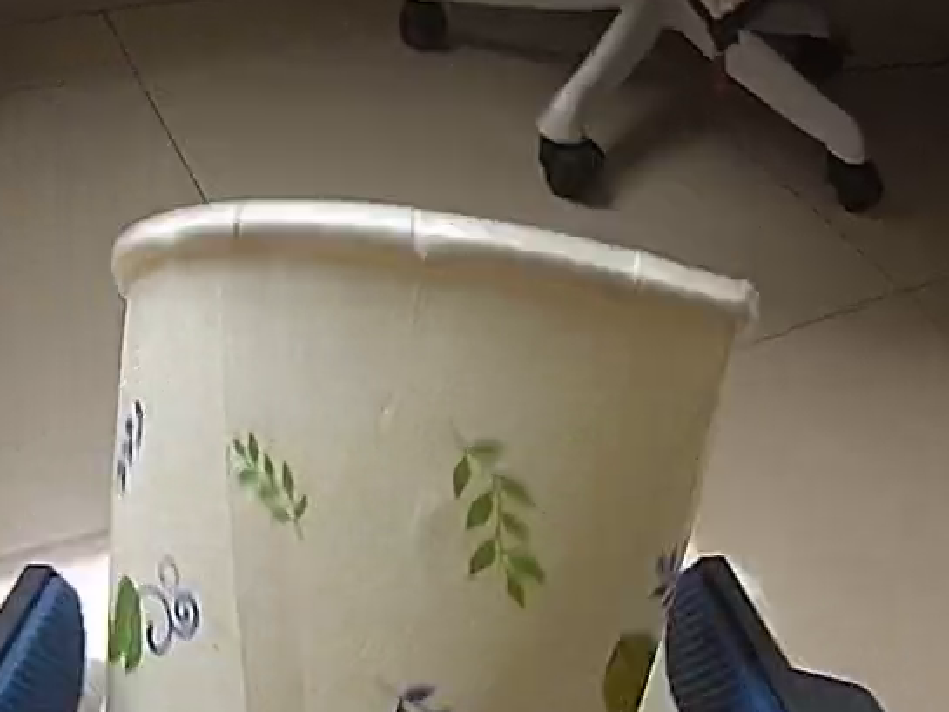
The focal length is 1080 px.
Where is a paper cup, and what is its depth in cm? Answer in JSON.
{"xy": [411, 450], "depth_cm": 8.5}
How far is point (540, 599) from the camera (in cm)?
8.6
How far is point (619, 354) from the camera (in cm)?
8.6
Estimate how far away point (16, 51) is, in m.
1.148
